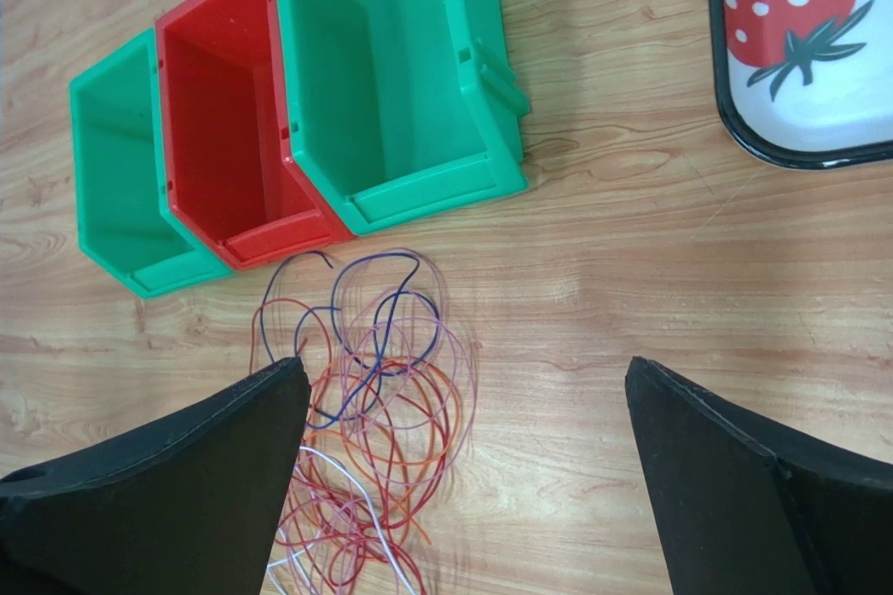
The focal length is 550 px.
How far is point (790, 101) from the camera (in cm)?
25.9
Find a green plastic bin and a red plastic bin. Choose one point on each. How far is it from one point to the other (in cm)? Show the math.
Green plastic bin: pixel (139, 244), depth ≈ 46.4 cm
Red plastic bin: pixel (246, 201), depth ≈ 42.1 cm
Difference in the image plane ≈ 11.2 cm
Depth difference = 46.4 - 42.1 = 4.3 cm
Distance = √(difference in the image plane² + depth difference²) = √(11.2² + 4.3²) = 12.0 cm
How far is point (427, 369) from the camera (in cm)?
36.2
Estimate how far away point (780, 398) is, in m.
0.261
